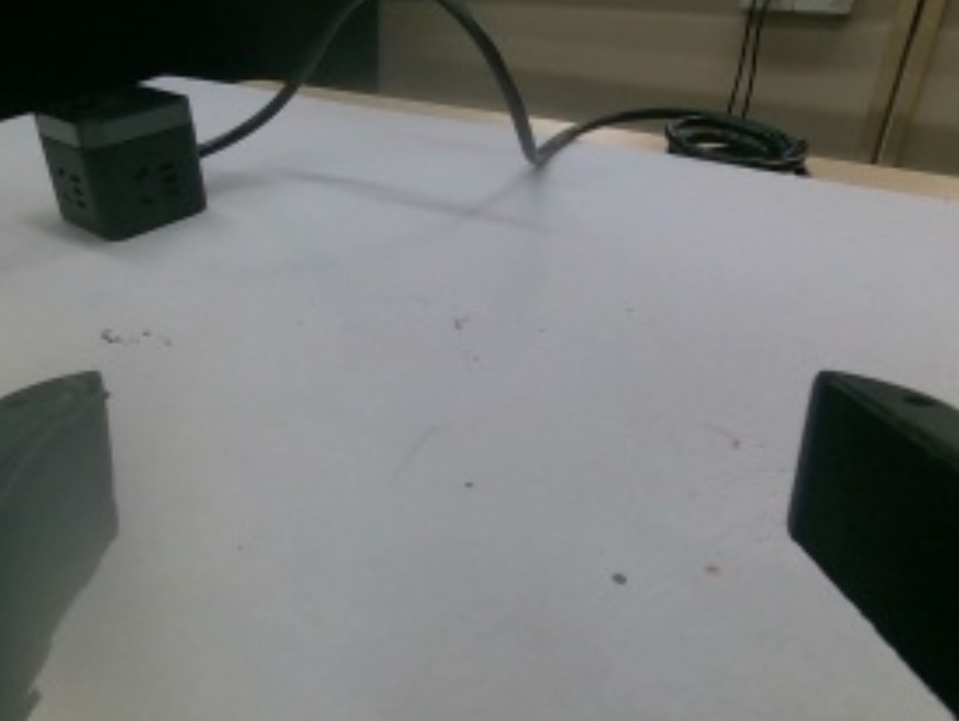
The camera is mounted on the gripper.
[INFO] the dark cube-shaped power socket at (120, 159) span across: 2.7 inches
[INFO] the dark cube-shaped power socket at (120, 159) z-depth: 13.7 inches
